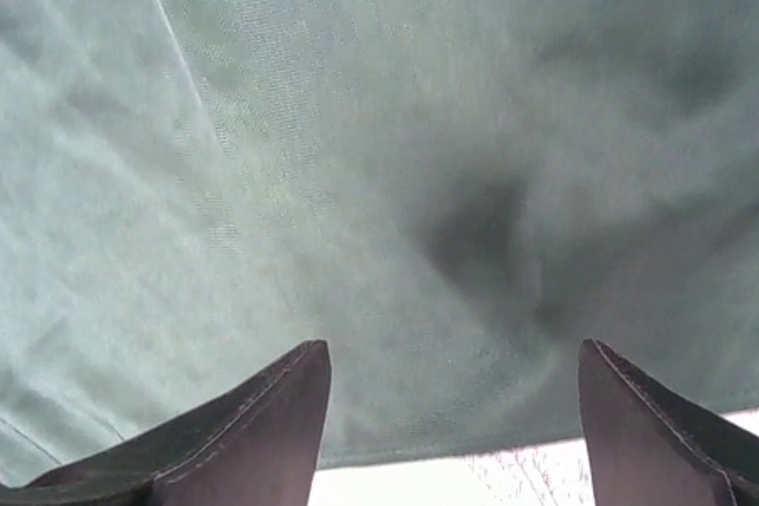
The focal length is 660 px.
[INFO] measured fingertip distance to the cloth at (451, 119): 6.5 cm
